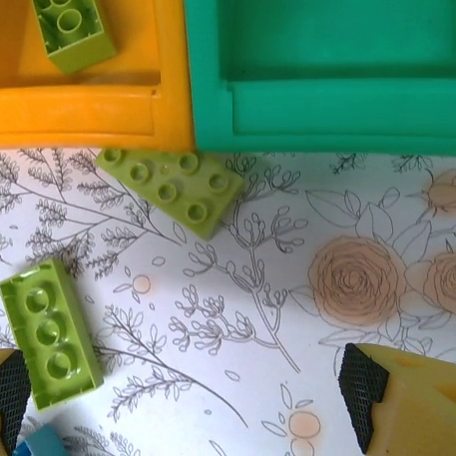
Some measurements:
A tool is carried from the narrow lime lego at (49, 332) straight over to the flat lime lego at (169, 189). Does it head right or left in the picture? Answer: right
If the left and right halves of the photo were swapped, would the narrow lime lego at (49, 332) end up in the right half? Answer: yes
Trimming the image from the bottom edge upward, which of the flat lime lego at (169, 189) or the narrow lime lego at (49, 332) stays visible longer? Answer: the flat lime lego
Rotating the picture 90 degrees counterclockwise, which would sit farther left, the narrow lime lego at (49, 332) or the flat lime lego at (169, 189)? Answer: the flat lime lego
